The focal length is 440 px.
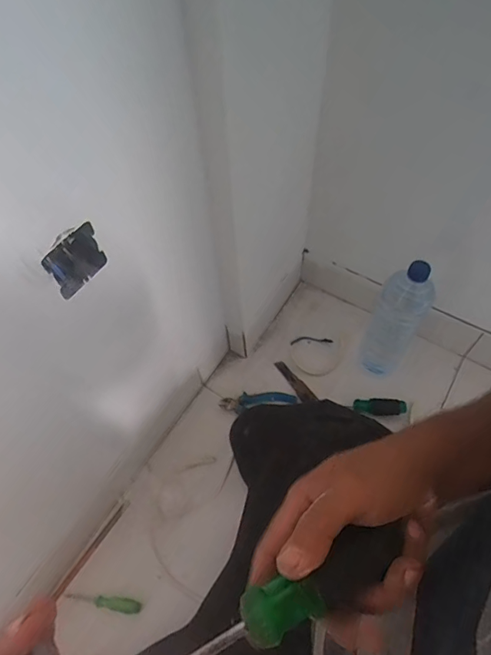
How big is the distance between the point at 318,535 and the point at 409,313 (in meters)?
0.627

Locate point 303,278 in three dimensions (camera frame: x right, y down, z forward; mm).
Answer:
(139, -116, 1053)

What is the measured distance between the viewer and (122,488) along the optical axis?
81.1cm

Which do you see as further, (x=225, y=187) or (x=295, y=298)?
(x=295, y=298)

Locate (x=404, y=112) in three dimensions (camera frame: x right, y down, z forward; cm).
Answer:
(16.6, -22.5, 46.0)

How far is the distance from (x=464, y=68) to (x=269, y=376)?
702mm

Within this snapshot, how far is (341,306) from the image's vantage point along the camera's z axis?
106.3 centimetres

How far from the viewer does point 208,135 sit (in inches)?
20.63

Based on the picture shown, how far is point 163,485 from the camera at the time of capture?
0.814m

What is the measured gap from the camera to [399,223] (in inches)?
30.06

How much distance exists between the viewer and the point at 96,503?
80.6 centimetres

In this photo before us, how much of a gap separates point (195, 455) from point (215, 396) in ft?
0.445

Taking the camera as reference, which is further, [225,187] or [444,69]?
[225,187]

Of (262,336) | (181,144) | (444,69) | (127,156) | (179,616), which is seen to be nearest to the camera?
(444,69)

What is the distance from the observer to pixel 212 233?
0.661 m

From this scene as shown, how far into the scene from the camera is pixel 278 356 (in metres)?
0.968

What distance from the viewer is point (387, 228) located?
31.18 inches

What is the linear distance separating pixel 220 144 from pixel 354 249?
1.511 ft

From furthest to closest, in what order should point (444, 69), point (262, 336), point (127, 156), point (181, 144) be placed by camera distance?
point (262, 336), point (127, 156), point (181, 144), point (444, 69)

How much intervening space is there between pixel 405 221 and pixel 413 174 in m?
0.148

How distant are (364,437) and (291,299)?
0.447 metres

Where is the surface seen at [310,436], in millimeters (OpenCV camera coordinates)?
(103, 173, 700)
